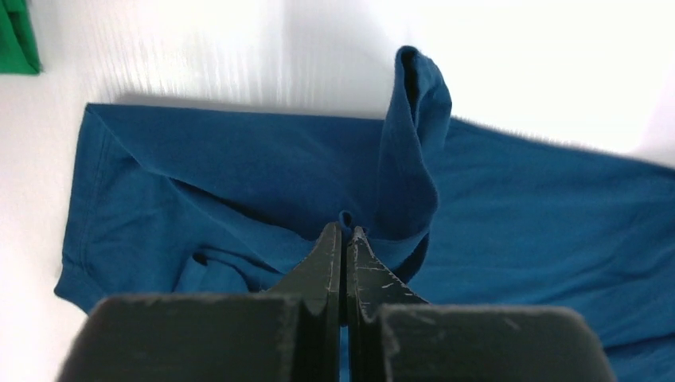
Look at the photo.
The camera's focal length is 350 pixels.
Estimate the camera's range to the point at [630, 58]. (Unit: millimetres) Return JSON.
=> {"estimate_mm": 234}
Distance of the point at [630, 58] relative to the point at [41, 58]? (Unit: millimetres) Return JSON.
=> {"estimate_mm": 373}
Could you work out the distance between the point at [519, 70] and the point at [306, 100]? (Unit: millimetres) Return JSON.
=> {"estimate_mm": 143}
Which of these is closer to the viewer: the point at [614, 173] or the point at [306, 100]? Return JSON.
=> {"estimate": "point at [306, 100]"}
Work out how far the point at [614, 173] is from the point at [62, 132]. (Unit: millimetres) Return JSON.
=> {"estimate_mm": 394}
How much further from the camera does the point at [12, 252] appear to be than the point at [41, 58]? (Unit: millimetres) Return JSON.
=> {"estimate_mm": 44}
